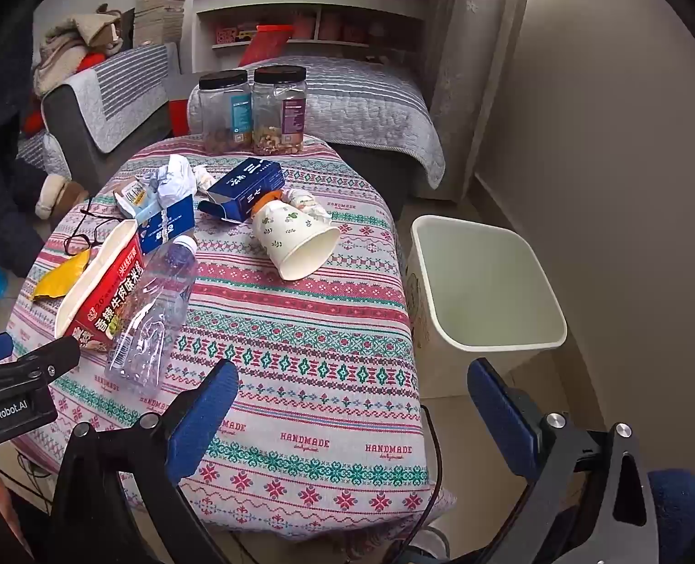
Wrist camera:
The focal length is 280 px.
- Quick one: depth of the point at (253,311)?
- 27.4 centimetres
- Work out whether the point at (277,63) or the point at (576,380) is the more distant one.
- the point at (277,63)
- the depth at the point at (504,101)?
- 68.1 centimetres
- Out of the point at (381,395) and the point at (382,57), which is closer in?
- the point at (381,395)
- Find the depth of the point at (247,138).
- 46.5 centimetres
